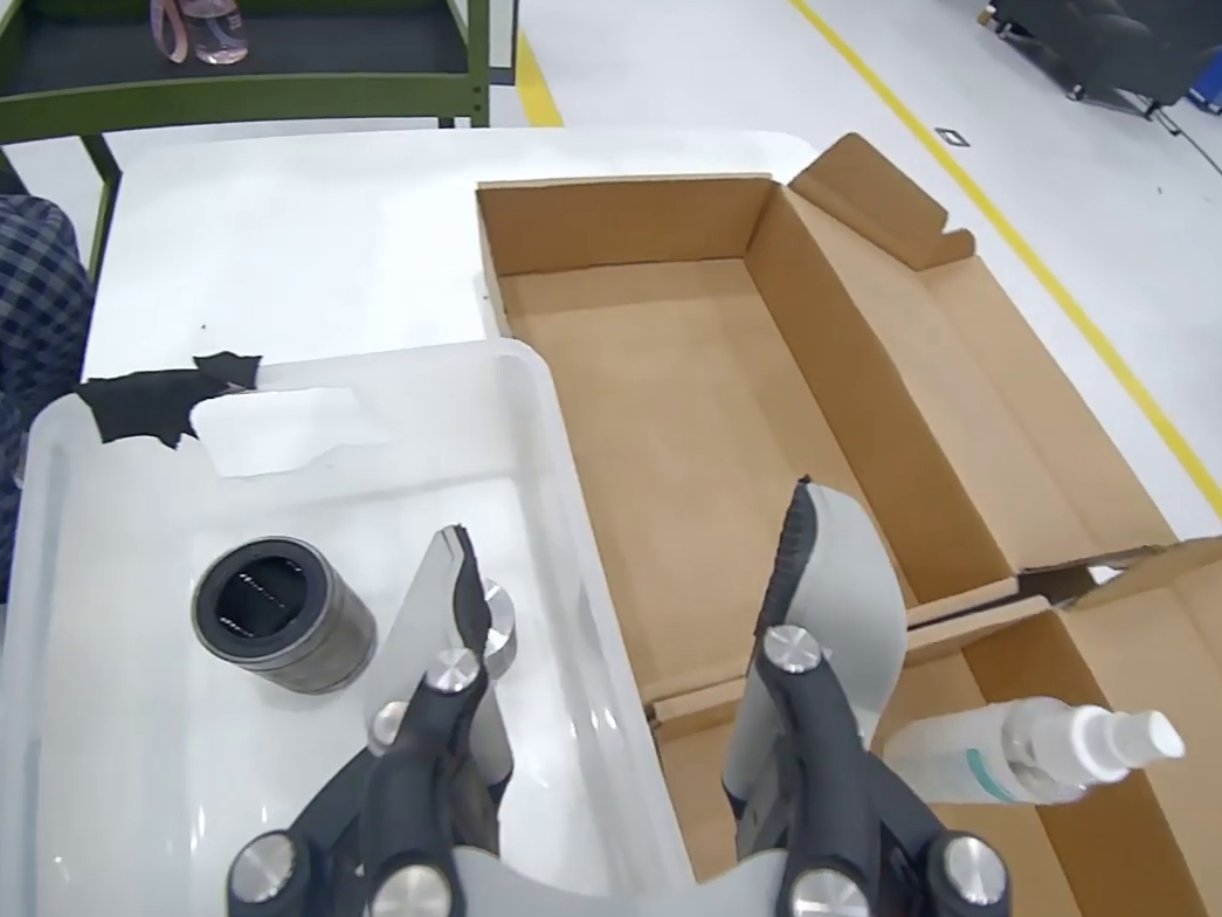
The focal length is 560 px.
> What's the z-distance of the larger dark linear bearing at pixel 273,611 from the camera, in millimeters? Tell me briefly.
From the lens, the larger dark linear bearing at pixel 273,611 is about 252 mm away.
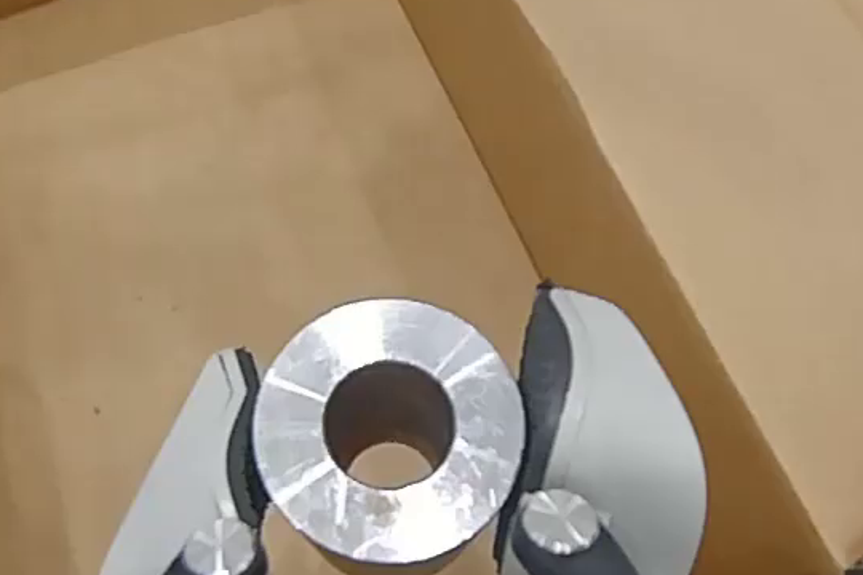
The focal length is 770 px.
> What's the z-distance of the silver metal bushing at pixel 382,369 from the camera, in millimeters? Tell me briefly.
From the lens, the silver metal bushing at pixel 382,369 is about 114 mm away.
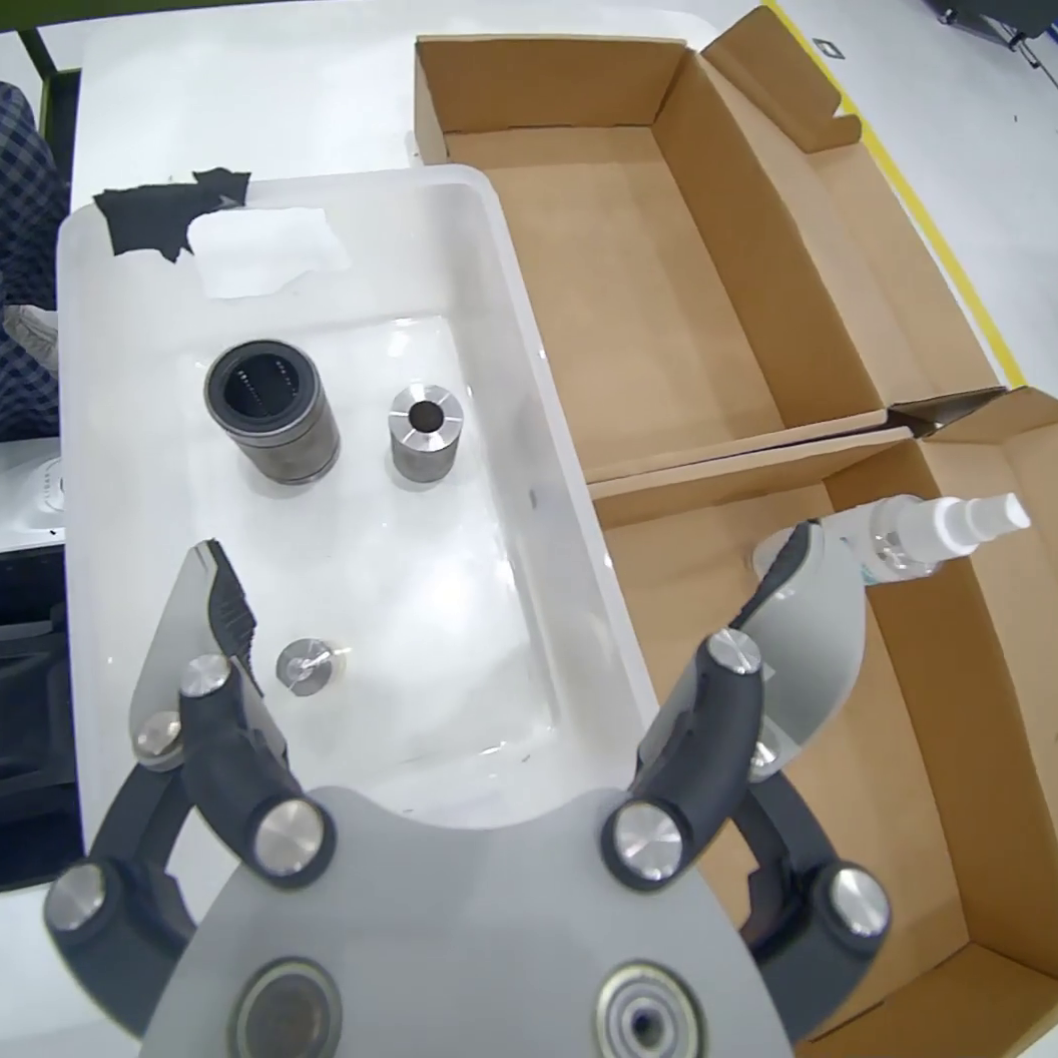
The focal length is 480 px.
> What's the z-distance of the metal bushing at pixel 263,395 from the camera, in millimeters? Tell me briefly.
From the lens, the metal bushing at pixel 263,395 is about 253 mm away.
